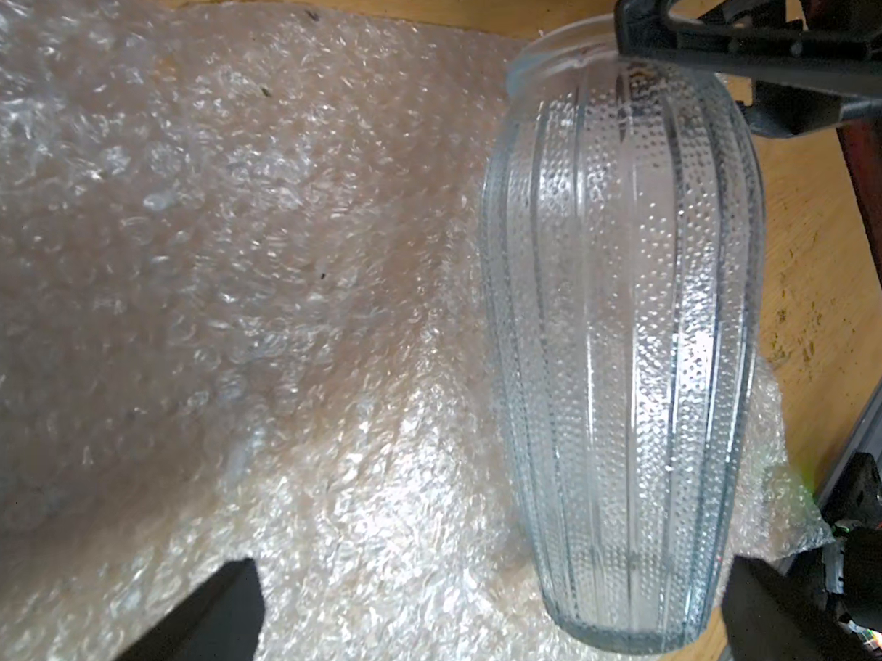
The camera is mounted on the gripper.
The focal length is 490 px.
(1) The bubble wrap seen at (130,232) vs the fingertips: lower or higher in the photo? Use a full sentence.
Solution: In the photo, the bubble wrap seen at (130,232) appears higher than the fingertips.
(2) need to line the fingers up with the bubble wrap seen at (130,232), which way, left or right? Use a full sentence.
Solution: Relative to the gripper, the bubble wrap seen at (130,232) is on the left.
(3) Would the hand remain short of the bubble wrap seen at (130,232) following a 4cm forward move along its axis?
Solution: yes
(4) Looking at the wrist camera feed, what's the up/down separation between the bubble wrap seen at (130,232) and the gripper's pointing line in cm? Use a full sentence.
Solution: The up/down offset of the bubble wrap seen at (130,232) from the tool axis, in the tool frame, is 4.0cm up.
